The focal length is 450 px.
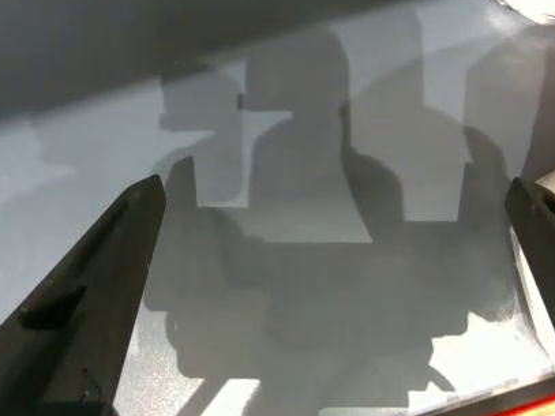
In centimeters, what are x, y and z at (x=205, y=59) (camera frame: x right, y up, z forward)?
(-2.5, 5.2, 15.8)

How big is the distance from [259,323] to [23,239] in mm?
83

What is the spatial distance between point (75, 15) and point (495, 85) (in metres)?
0.149

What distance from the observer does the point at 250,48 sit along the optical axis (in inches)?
6.22

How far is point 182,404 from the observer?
0.147m

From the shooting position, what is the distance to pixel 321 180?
0.494ft

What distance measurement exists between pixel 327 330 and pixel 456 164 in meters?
0.070

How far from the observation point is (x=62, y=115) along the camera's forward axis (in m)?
0.159

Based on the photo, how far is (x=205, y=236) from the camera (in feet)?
0.495

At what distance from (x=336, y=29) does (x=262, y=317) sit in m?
0.102

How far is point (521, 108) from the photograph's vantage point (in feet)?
0.492

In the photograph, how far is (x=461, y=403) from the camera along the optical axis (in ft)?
0.483

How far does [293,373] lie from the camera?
14.5cm

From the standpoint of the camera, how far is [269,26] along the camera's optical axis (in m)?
0.159

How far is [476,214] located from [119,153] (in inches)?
4.82

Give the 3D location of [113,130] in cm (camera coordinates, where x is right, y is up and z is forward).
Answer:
(-5.6, 2.6, 15.7)

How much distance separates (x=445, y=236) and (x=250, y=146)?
0.072 metres

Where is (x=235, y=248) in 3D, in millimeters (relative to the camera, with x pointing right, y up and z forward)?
(-14, -14, 149)
